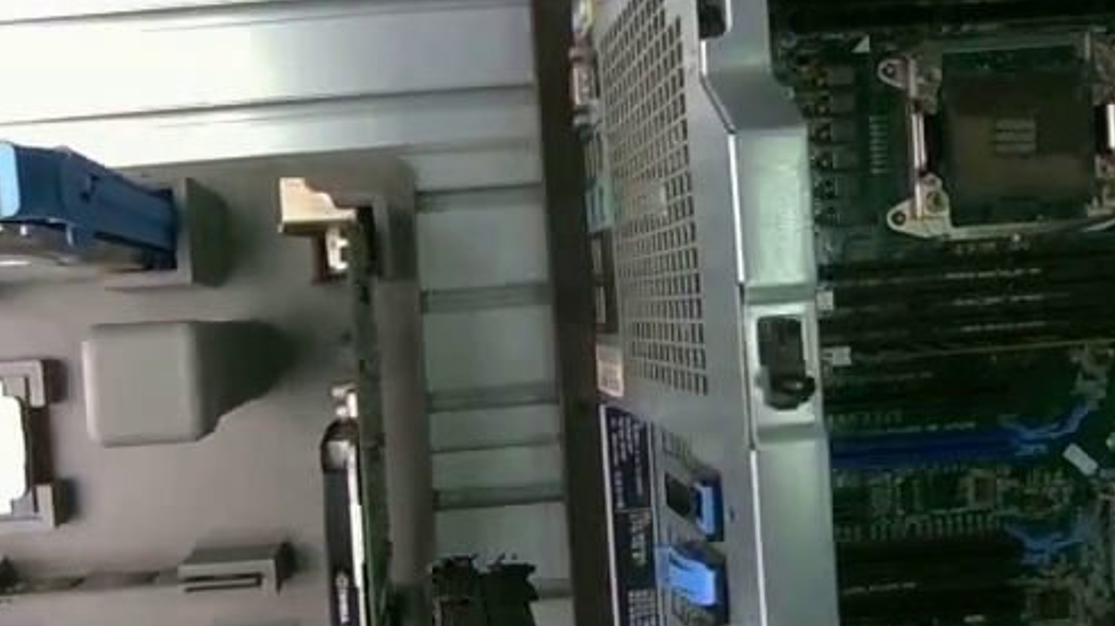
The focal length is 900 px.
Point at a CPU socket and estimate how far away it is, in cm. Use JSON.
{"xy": [1016, 119], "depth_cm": 33.8}
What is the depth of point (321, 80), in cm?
35.4
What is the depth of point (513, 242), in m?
0.356
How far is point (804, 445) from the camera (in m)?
0.191
